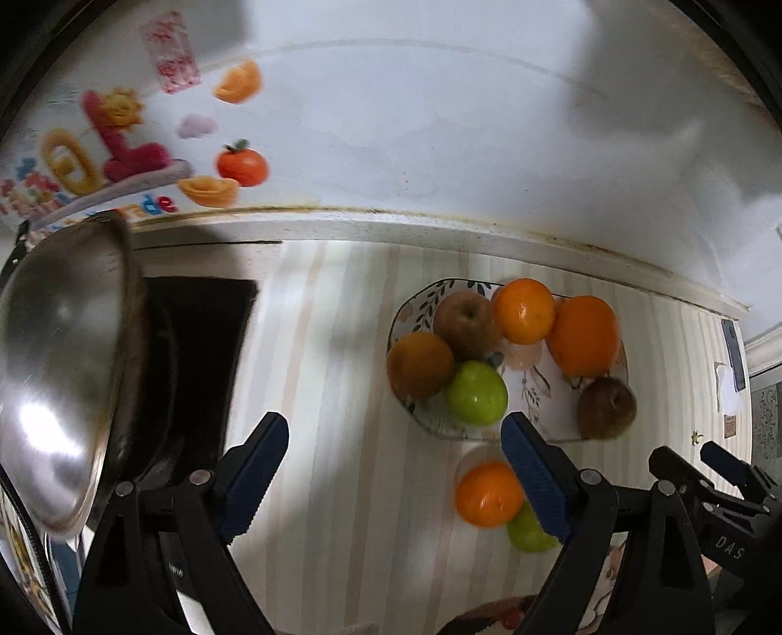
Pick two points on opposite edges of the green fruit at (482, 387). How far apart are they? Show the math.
Actual span ≈ 4.9 cm
Opposite edges: (462, 420), (494, 370)
Span in the image = √((494 - 462)² + (420 - 370)²) = 59 px
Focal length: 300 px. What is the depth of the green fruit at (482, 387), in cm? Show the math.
Depth = focal length × actual span / span in the image = 300 × 4.9 / 59 = 24.9 cm
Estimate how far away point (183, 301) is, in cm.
30.8
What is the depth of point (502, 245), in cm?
32.1
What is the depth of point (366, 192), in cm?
28.4
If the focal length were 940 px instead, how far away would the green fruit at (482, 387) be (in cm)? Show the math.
Depth = focal length × actual span / span in the image = 940 × 4.9 / 59 = 78.1 cm
